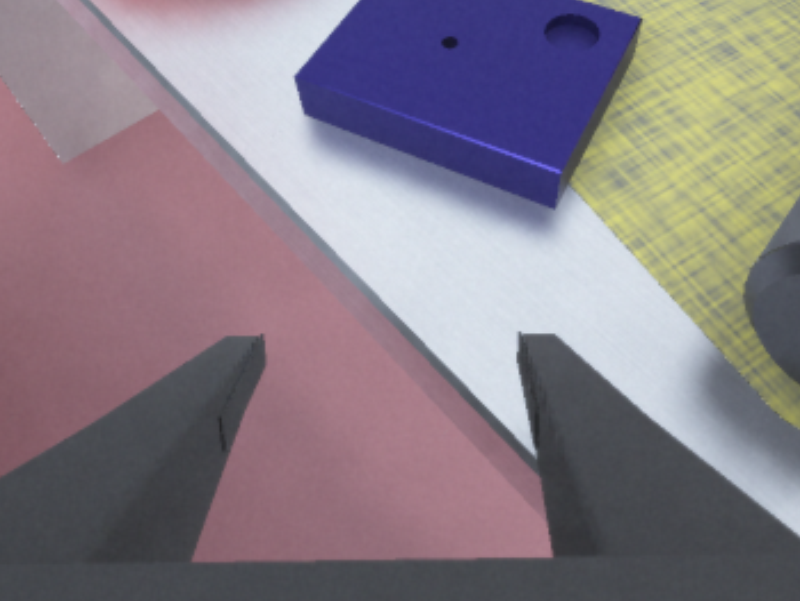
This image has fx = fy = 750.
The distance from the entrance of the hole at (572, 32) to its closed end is 0.4 cm.
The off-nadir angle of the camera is 29°.
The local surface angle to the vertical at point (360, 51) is 90°.
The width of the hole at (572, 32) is 1.6 cm.
